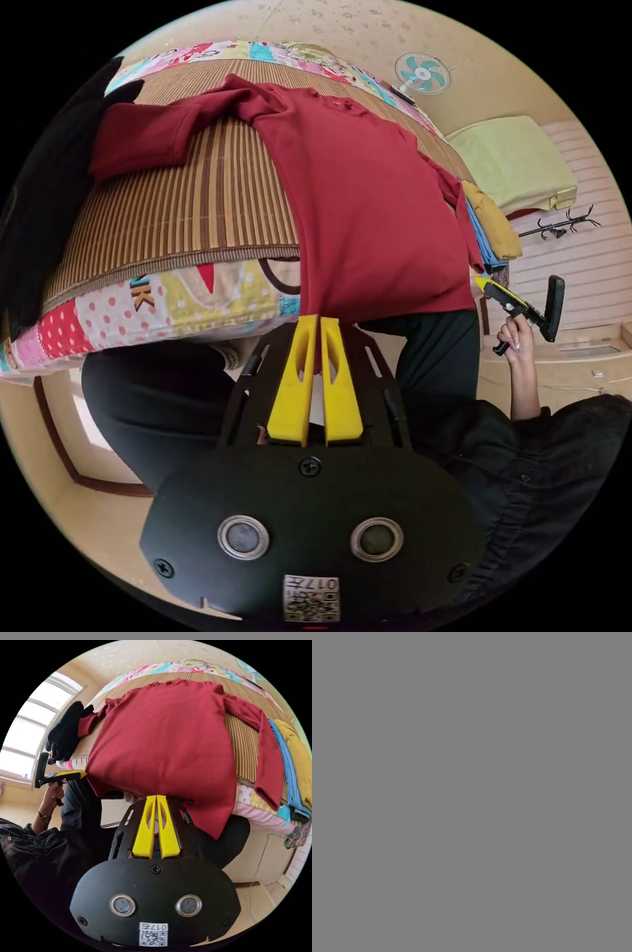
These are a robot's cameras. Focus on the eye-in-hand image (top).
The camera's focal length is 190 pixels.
Input: Range to the mat-covered bed at (184, 211) in millimeters? Just the number.
Output: 145
Input: Range to the spot at pixel (176, 237) in millimeters? Just the number.
Output: 141
Input: Range to the spot at pixel (296, 292) in millimeters? Just the number.
Output: 216
Input: Range to the spot at pixel (241, 179) in millimeters? Just the number.
Output: 175
Input: Range to the spot at pixel (163, 267) in millimeters? Just the number.
Output: 135
Input: Range to the spot at pixel (176, 297) in millimeters? Just the number.
Output: 151
Input: Depth reading at the spot at pixel (280, 159) in millimeters? Just the number.
Output: 184
Input: Estimate depth: the spot at pixel (184, 312). Report lengths in millimeters. Just the number.
Output: 161
